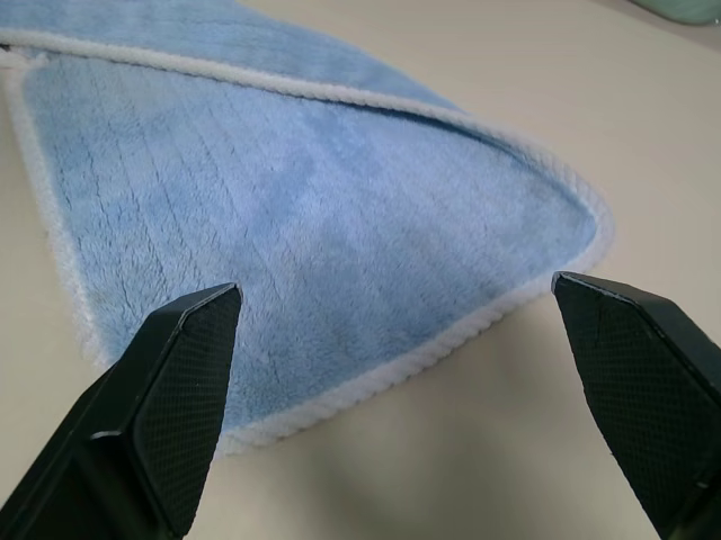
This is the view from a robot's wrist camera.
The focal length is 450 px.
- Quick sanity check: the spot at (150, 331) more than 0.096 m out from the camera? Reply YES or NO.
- NO.
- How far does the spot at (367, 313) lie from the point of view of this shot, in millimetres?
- ~163 mm.
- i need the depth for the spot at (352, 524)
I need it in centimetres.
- ~12.2 cm.
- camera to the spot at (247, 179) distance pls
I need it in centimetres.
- ~20.0 cm.
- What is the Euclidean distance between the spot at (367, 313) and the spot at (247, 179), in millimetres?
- ~86 mm.
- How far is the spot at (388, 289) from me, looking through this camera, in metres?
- ~0.170 m.
